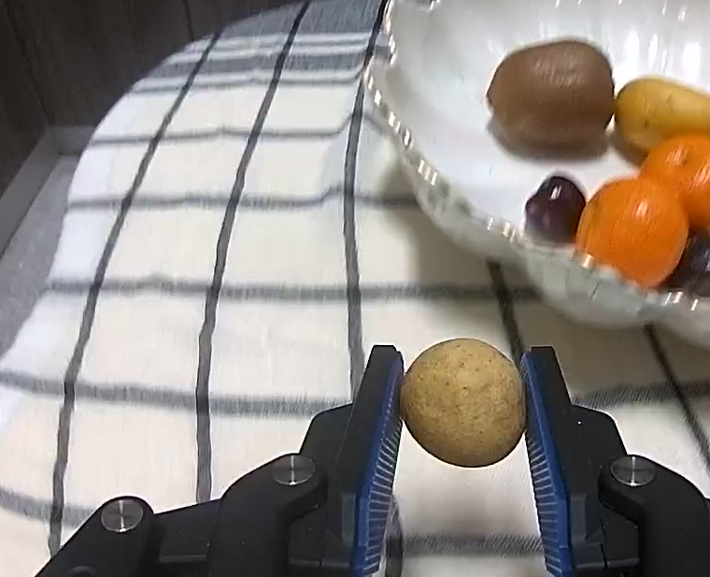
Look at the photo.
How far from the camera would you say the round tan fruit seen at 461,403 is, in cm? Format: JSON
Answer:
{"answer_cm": 10.6}
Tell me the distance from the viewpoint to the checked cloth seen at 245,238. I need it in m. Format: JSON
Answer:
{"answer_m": 0.260}
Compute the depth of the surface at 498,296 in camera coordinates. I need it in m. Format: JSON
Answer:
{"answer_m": 0.230}
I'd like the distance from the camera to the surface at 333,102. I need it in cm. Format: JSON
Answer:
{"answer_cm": 32.1}
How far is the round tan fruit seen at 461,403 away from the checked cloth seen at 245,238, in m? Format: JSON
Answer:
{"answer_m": 0.175}
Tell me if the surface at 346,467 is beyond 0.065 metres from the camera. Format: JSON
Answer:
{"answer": true}
